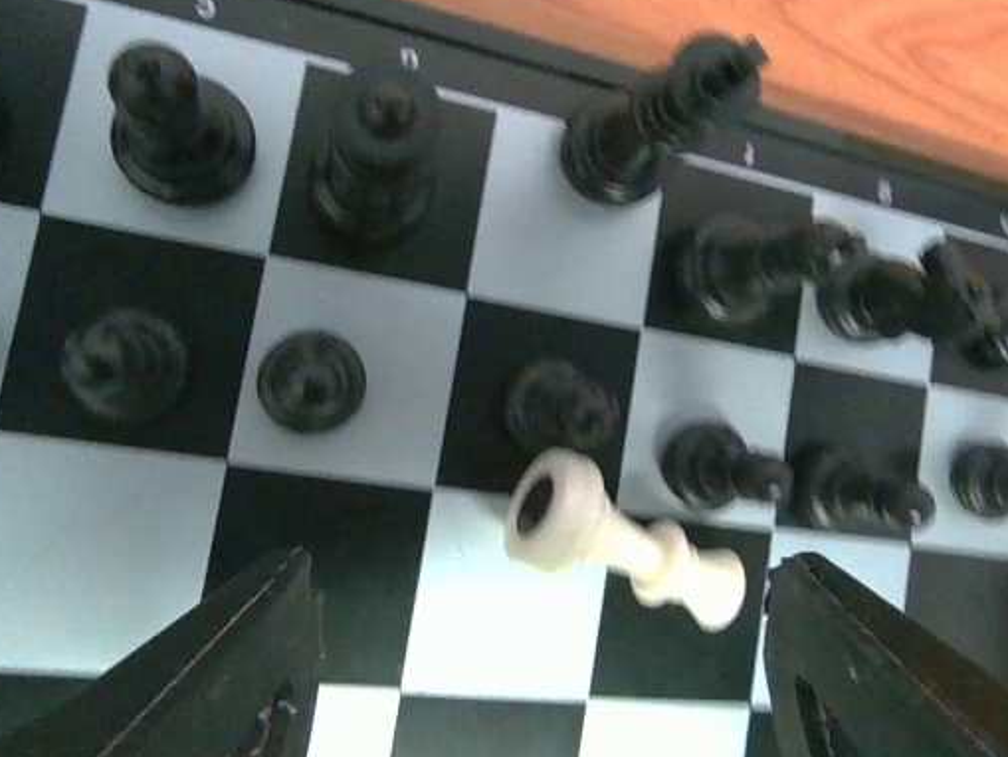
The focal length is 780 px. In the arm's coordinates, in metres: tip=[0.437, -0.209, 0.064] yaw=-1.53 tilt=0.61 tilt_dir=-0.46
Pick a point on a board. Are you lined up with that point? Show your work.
Board: at (482, 674)
Where the gripper would land if lowered straight down: (482, 555)
Gap right in the image ~ 0.000 m
Gap up in the image ~ -0.019 m
Image right, in the arm's axes = (cos(yaw), sin(yaw)) = (cos(-1.53), sin(-1.53)) = (0.041, -0.999)
Image up, in the arm's axes = (-sin(yaw), cos(yaw)) = (0.999, 0.041)
Move = gap right * image right + gap up * image up = 0.000 * (0.041, -0.999) + (-0.019) * (0.999, 0.041) = (-0.019, -0.001) m
Goal = tip + move = (0.437, -0.209) + (-0.019, -0.001) = (0.418, -0.210) m
Length of the move = sqrt((-0.019)**2 + (-0.001)**2) = 0.019 m
Lined up (within 0.02 m)? 0.019 < 0.02, so yes
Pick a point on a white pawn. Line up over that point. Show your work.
White pawn: at (565, 526)
Where the gripper would land if lowered straight down: (482, 555)
Gap right in the image ~ 0.007 m
Gap up in the image ~ 0.007 m
Image right, in the arm's axes = (cos(yaw), sin(yaw)) = (cos(-1.53), sin(-1.53)) = (0.041, -0.999)
Image up, in the arm's axes = (-sin(yaw), cos(yaw)) = (0.999, 0.041)
Move = gap right * image right + gap up * image up = 0.007 * (0.041, -0.999) + 0.007 * (0.999, 0.041) = (0.007, -0.007) m
Goal = tip + move = (0.437, -0.209) + (0.007, -0.007) = (0.444, -0.216) m
Length of the move = sqrt(0.007**2 + (-0.007)**2) = 0.010 m
Lined up before moving (within 0.02 m)? 0.010 < 0.02, so yes
